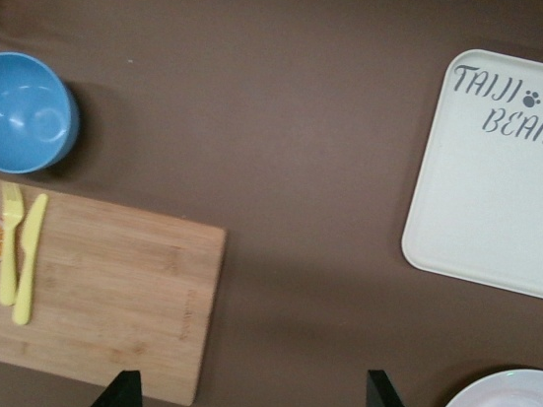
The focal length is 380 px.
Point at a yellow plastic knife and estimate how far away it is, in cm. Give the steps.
Pixel: (30, 239)
Edge pixels: (18, 323), (37, 196)
Size in the image = √((37 − 18)² + (323 − 196)²) = 128 px
Physical size ≈ 16.7 cm
Depth = focal length × physical size ÷ size in the image = 380 × 16.7 ÷ 128 = 49.6 cm
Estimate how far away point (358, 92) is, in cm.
46.4
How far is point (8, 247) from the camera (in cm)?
48.0
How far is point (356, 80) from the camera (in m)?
0.463
